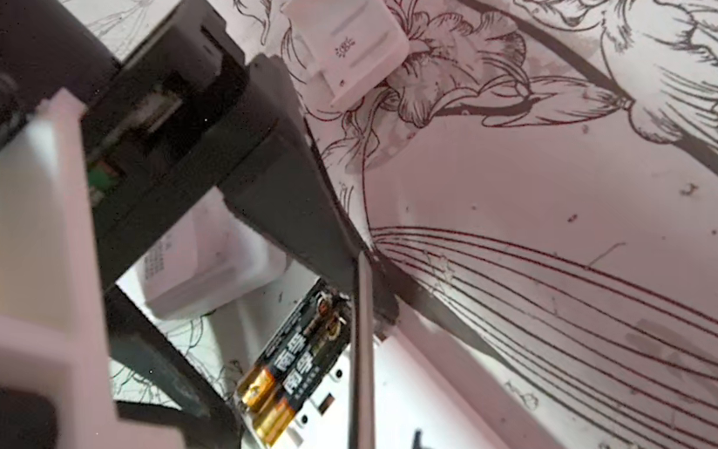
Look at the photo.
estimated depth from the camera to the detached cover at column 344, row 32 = 224 millimeters
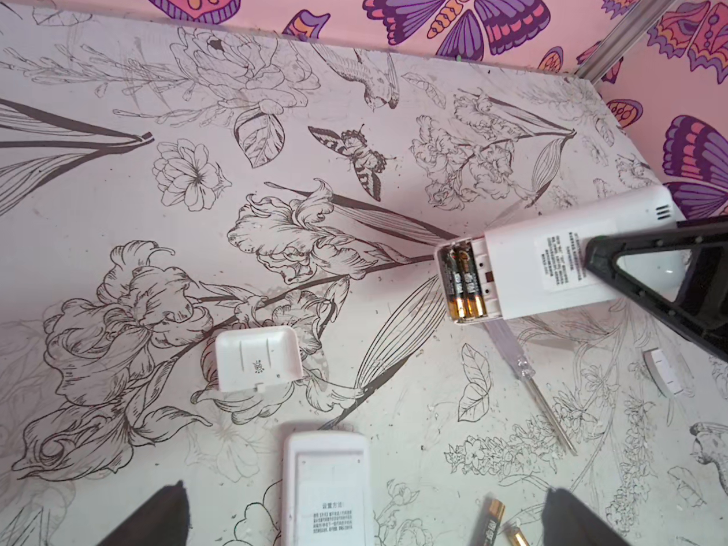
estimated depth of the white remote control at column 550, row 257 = 225 millimeters
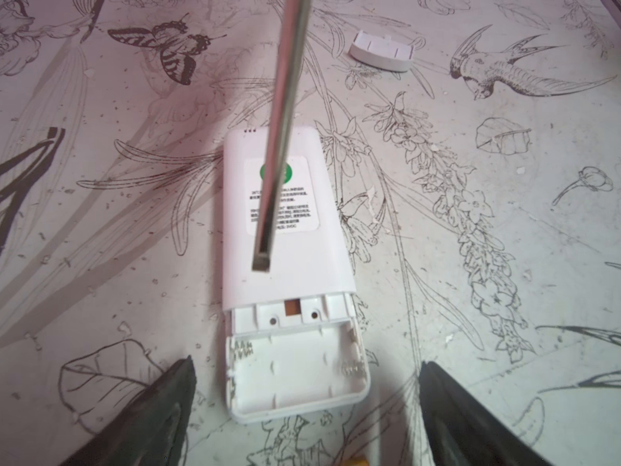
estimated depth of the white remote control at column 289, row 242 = 112 millimeters
